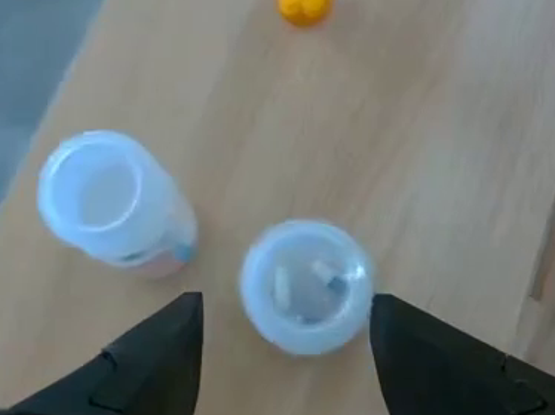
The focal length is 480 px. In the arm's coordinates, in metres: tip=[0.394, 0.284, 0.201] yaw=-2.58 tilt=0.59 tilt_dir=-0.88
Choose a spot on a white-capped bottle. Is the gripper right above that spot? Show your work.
White-capped bottle: at (306, 285)
Spot straight below the gripper: (298, 328)
Offset right in the image ~ 0.004 m
Offset up in the image ~ 0.015 m
Image right, in the arm's axes = (cos(yaw), sin(yaw)) = (cos(-2.58), sin(-2.58)) = (-0.846, -0.533)
Image up, in the arm's axes = (-sin(yaw), cos(yaw)) = (0.533, -0.846)
Move = offset right * image right + offset up * image up = 0.004 * (-0.846, -0.533) + 0.015 * (0.533, -0.846) = (0.005, -0.015) m
Goal = tip + move = (0.394, 0.284) + (0.005, -0.015) = (0.399, 0.269) m
Length of the move = sqrt(0.005**2 + (-0.015)**2) = 0.016 m
Lined up (within 0.02 m)? 0.016 < 0.02, so yes
